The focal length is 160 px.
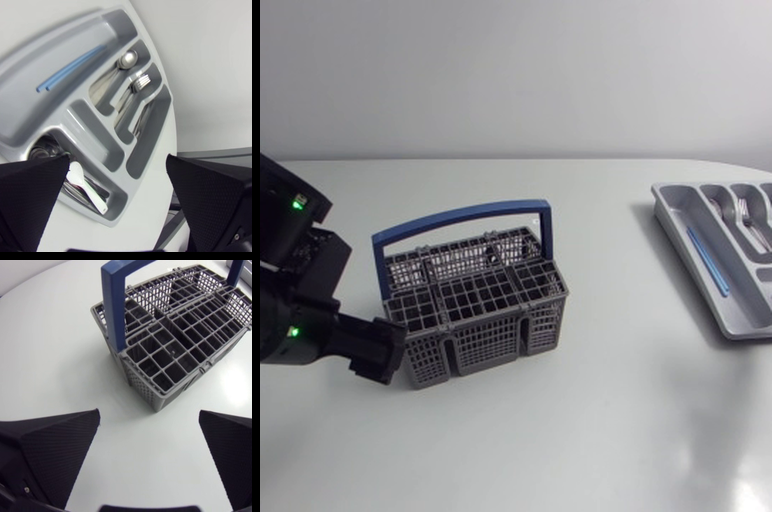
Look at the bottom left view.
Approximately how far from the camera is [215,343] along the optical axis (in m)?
0.16

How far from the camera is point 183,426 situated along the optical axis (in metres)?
0.24

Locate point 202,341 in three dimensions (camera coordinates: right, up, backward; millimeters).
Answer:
(82, 48, -153)

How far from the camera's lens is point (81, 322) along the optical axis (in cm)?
33.4

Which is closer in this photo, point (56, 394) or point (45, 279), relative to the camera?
point (56, 394)

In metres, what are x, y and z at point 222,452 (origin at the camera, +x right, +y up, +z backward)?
(0.051, -0.038, -0.070)

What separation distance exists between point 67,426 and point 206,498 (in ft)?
0.86

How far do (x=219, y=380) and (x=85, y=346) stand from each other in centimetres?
26.9

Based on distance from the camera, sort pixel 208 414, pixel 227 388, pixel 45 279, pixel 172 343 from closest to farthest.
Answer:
pixel 208 414 → pixel 172 343 → pixel 227 388 → pixel 45 279

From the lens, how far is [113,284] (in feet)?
0.29

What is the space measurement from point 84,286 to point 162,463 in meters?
0.47

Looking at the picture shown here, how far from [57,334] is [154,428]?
0.29 meters

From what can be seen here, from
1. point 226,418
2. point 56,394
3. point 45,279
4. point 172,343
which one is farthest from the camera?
point 45,279

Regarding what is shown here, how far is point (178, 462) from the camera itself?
0.22 meters

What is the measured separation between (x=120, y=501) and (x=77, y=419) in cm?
21.9

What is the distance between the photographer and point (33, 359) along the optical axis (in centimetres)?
32.2

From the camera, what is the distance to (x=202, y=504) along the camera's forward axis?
191mm

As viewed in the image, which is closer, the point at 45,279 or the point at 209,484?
the point at 209,484

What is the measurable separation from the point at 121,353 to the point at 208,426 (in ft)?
0.35

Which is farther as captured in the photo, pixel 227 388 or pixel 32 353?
pixel 32 353

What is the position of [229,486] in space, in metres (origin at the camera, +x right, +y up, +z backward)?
(0.052, -0.056, -0.059)

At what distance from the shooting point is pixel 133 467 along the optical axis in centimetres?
23.1

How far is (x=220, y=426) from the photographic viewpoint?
0.07m
